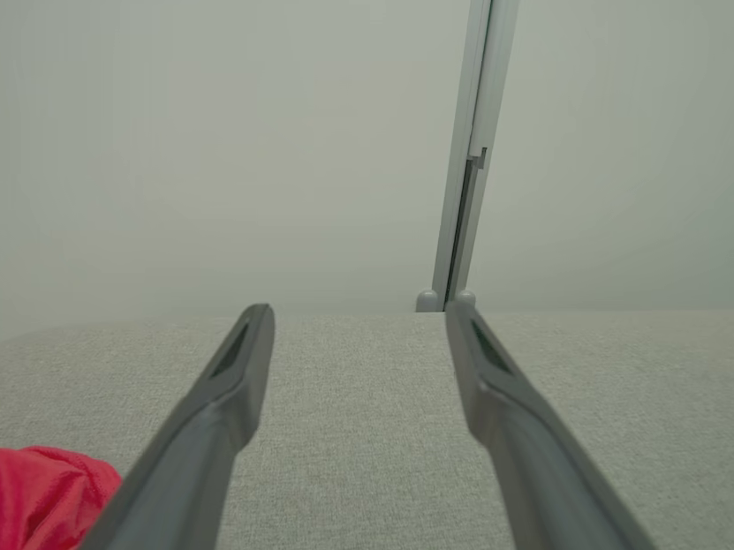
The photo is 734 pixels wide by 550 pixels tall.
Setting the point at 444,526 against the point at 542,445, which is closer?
the point at 542,445

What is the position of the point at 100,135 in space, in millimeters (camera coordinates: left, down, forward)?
(385, -202, 625)

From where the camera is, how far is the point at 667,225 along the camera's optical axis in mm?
794

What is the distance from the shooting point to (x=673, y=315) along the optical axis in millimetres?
508

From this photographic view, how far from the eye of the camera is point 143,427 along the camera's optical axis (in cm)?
28.9

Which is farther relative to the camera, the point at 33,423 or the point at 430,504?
the point at 33,423

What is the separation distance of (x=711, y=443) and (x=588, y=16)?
62.0cm

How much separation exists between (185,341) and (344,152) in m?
0.400

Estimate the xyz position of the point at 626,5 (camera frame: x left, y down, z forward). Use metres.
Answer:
(-0.388, -0.403, 0.640)

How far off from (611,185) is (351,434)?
2.269ft

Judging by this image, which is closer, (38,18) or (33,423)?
(33,423)

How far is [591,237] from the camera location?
792 millimetres

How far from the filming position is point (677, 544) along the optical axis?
22.4 centimetres

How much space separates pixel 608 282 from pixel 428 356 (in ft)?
2.008

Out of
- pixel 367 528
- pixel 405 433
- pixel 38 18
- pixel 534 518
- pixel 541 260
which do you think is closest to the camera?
pixel 534 518

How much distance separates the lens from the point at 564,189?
751 mm

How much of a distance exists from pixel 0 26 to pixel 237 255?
1.413 feet

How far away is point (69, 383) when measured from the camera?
13.19 inches

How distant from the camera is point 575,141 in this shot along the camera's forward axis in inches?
28.27

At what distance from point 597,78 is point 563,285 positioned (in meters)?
0.364

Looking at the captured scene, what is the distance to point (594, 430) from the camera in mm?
301

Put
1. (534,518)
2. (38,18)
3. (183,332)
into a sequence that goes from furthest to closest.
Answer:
(38,18), (183,332), (534,518)

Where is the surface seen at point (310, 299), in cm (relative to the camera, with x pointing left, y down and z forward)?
(10.2, 4.4, 78.1)
